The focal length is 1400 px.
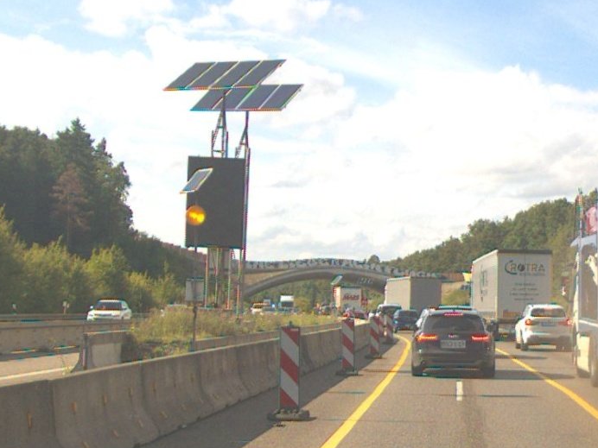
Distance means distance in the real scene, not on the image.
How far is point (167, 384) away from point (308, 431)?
1.78m

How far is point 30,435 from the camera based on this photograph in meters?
11.8

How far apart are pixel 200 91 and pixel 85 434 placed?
21.5 m

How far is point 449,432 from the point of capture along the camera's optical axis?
1667 cm

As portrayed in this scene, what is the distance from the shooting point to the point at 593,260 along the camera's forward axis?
1132 inches

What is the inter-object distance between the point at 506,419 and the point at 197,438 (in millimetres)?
4729

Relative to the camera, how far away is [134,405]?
15.3 m

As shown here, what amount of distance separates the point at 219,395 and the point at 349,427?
3.06m

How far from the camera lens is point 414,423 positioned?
18.0 meters

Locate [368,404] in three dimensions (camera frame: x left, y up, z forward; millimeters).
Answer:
(-1069, -2662, 21548)

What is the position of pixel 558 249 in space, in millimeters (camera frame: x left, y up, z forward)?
(-11836, -1041, 62966)

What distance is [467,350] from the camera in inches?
1164

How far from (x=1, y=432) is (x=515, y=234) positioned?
53.4 m

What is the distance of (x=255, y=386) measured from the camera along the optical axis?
23.2 m

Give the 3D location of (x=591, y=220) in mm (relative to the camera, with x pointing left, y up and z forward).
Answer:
(-6608, 100, 31141)

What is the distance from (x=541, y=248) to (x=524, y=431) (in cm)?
4658

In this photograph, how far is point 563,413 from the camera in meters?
19.9

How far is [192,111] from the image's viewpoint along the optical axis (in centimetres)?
3829
